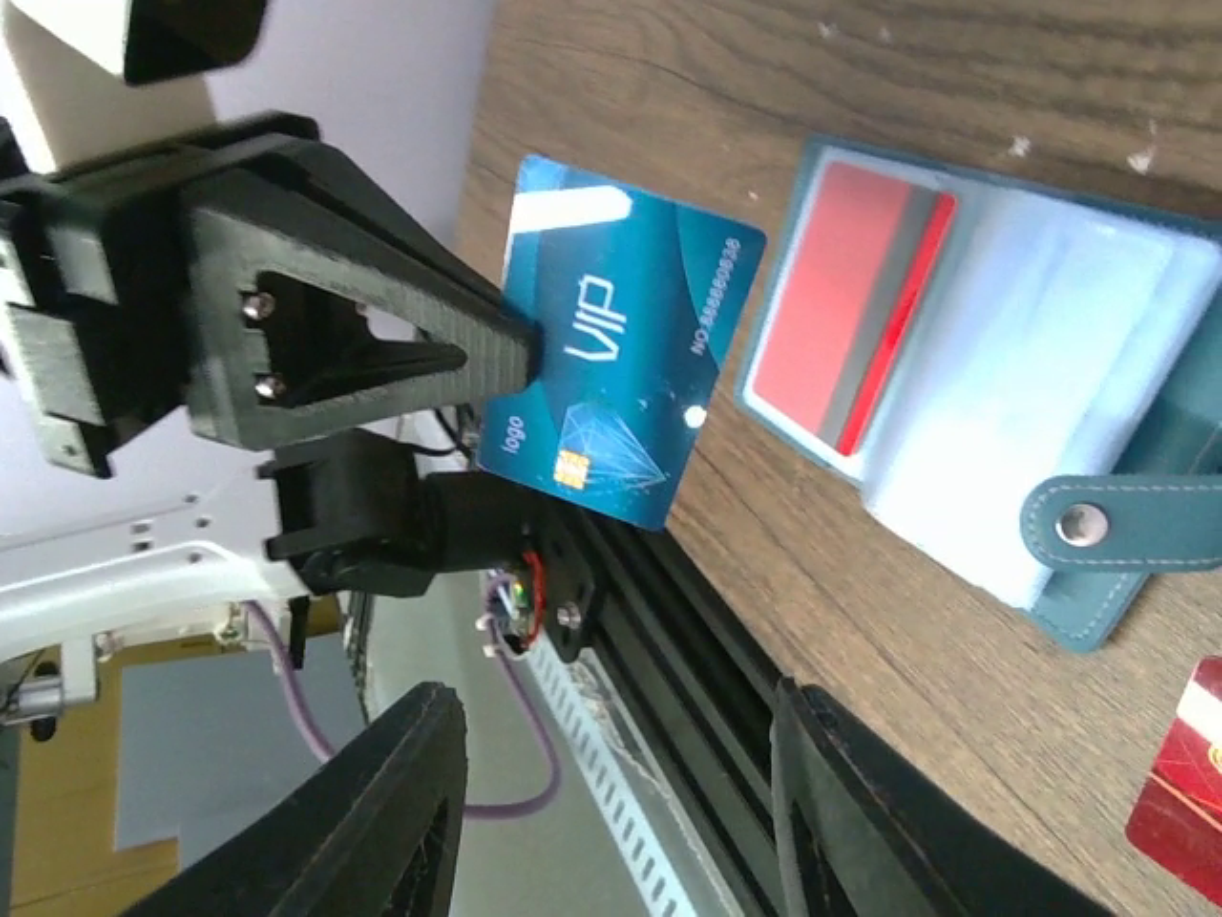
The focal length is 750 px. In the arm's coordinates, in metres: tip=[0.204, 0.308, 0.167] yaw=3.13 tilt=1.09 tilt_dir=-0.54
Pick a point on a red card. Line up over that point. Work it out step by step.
Red card: at (1173, 830)
Where the gripper would land: (1184, 615)
Error right in the picture ≈ -0.004 m
Error up in the picture ≈ -0.052 m
Picture right, in the arm's axes = (cos(yaw), sin(yaw)) = (cos(3.13), sin(3.13)) = (-1.000, 0.012)
Picture up, in the arm's axes = (-sin(yaw), cos(yaw)) = (-0.012, -1.000)
Move = error right · picture right + error up · picture up = -0.004 · (-1.000, 0.012) + (-0.052) · (-0.012, -1.000) = (0.005, 0.052) m
Target = tip + move = (0.204, 0.308) + (0.005, 0.052) = (0.209, 0.360) m
Distance to move = √(0.005² + 0.052²) = 0.052 m
Lined up already (within 0.02 m)? 0.052 ≥ 0.02, so no
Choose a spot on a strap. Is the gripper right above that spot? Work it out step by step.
Strap: at (1114, 524)
Where the gripper would land: (1184, 615)
Error right in the picture ≈ 0.000 m
Error up in the picture ≈ 0.022 m
Picture right, in the arm's axes = (cos(yaw), sin(yaw)) = (cos(3.13), sin(3.13)) = (-1.000, 0.012)
Picture up, in the arm's axes = (-sin(yaw), cos(yaw)) = (-0.012, -1.000)
Move = error right · picture right + error up · picture up = 0.000 · (-1.000, 0.012) + 0.022 · (-0.012, -1.000) = (0.000, -0.022) m
Target = tip + move = (0.204, 0.308) + (0.000, -0.022) = (0.204, 0.286) m
Distance to move = √(0.000² + (-0.022)²) = 0.022 m
Lined up (within 0.02 m)? 0.022 ≥ 0.02, so no
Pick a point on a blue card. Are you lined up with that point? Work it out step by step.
Blue card: at (634, 277)
Where the gripper would land: (1184, 615)
Error right in the picture ≈ -0.051 m
Error up in the picture ≈ 0.074 m
Picture right, in the arm's axes = (cos(yaw), sin(yaw)) = (cos(3.13), sin(3.13)) = (-1.000, 0.012)
Picture up, in the arm's axes = (-sin(yaw), cos(yaw)) = (-0.012, -1.000)
Move = error right · picture right + error up · picture up = -0.051 · (-1.000, 0.012) + 0.074 · (-0.012, -1.000) = (0.050, -0.075) m
Target = tip + move = (0.204, 0.308) + (0.050, -0.075) = (0.254, 0.233) m
Distance to move = √(0.050² + (-0.075)²) = 0.090 m
Lined up (within 0.02 m)? 0.090 ≥ 0.02, so no
